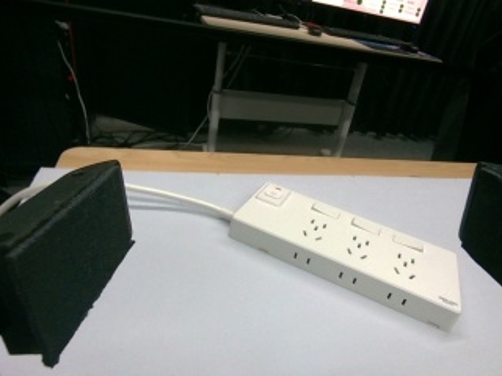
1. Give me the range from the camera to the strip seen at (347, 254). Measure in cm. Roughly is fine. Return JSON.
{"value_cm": 32}
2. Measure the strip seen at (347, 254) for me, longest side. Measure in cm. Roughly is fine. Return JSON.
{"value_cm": 21}
